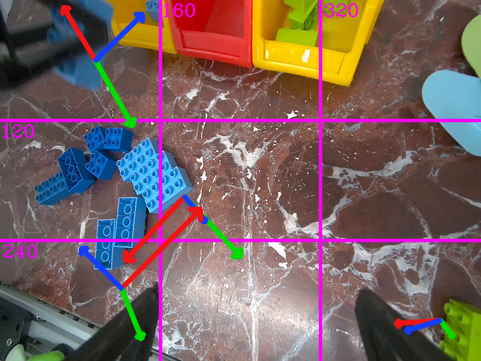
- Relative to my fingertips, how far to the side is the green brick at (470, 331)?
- 18 cm to the right.
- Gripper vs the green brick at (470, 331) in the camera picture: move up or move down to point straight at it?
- Down.
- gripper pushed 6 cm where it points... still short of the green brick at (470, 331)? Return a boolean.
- False
